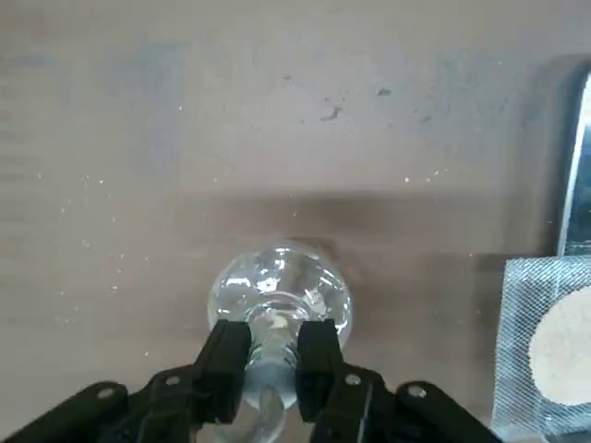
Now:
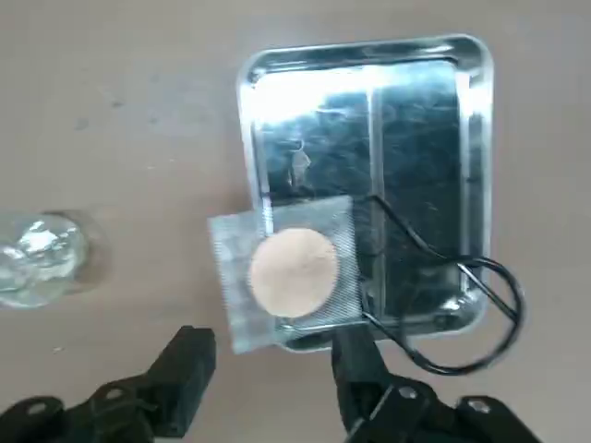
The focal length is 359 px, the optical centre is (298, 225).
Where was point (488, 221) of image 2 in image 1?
out of view
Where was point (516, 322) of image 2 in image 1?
out of view
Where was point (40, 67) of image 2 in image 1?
[302, 37]
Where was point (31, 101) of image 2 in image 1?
[281, 80]
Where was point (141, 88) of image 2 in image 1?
[425, 75]
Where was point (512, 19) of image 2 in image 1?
out of view
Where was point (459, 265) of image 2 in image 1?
out of view
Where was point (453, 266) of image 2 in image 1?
out of view
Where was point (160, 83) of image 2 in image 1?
[451, 72]
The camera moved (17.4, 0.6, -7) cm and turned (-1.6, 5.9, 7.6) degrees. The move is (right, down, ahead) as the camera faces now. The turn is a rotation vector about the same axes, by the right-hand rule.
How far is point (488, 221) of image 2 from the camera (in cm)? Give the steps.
In image 1: out of view, so can't triangulate
Depth ≈ 33.6 cm
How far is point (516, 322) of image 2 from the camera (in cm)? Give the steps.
In image 1: out of view, so can't triangulate
Depth ≈ 36.6 cm
